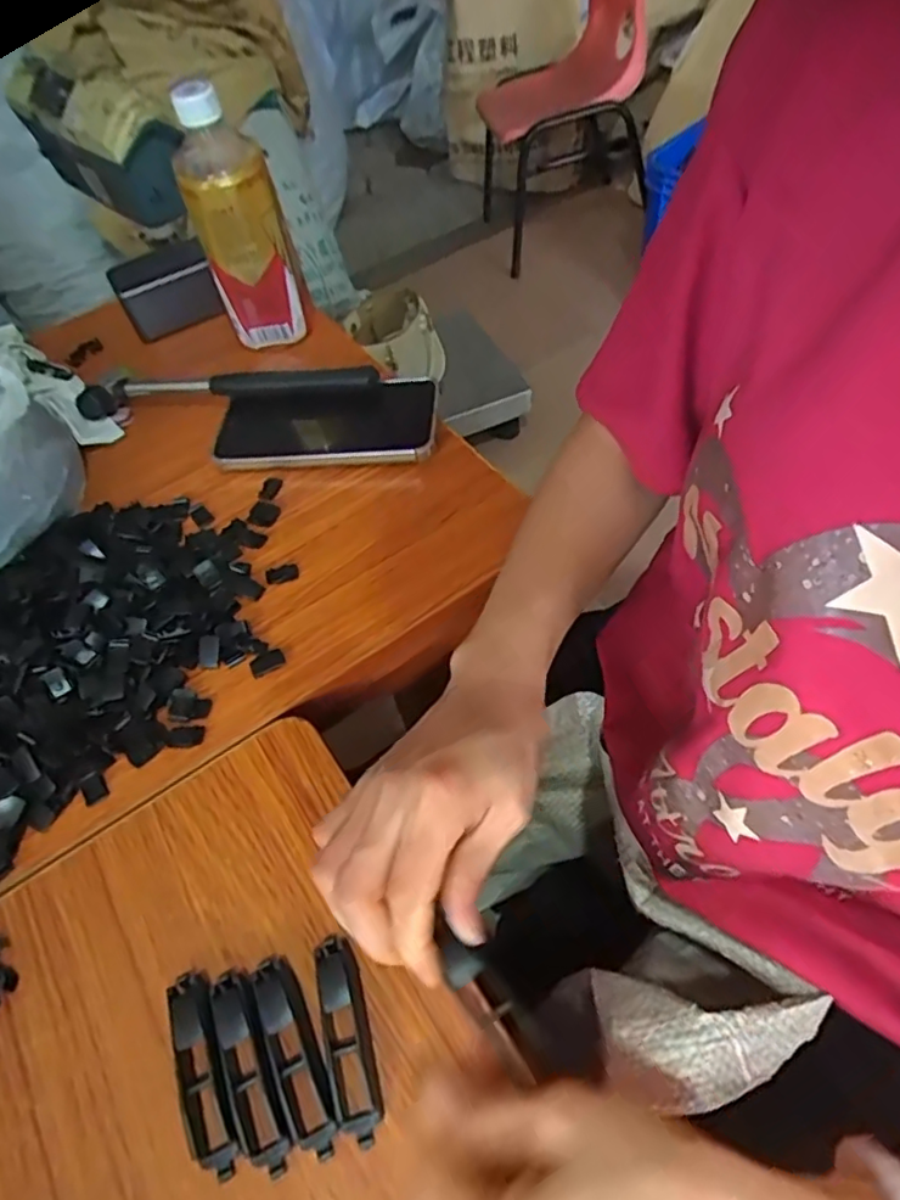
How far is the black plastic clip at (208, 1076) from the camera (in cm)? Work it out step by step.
Opposite edges: (181, 975), (219, 1181)
True size ≈ 9.0 cm
Size in pixels = sqrt((219 - 181)^2 + (1181 - 975)^2) = 209 px
Focal length ≈ 690 px
Distance = focal length * true size / size in pixels = 690 * 9.0 / 209 = 29.7 cm
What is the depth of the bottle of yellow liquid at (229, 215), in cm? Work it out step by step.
Opposite edges: (190, 78), (279, 346)
True size ≈ 21.9 cm
Size in pixels = sqrt((279 - 190)^2 + (346 - 78)^2) = 282 px
Distance = focal length * true size / size in pixels = 690 * 21.9 / 282 = 53.6 cm
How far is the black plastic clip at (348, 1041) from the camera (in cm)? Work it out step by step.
Opposite edges: (328, 938), (367, 1148)
True size ≈ 9.3 cm
Size in pixels = sqrt((367 - 328)^2 + (1148 - 938)^2) = 214 px
Distance = focal length * true size / size in pixels = 690 * 9.3 / 214 = 30.0 cm
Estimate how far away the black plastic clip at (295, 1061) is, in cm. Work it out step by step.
Opposite edges: (269, 959), (322, 1158)
True size ≈ 8.9 cm
Size in pixels = sqrt((322 - 269)^2 + (1158 - 959)^2) = 206 px
Distance = focal length * true size / size in pixels = 690 * 8.9 / 206 = 29.8 cm
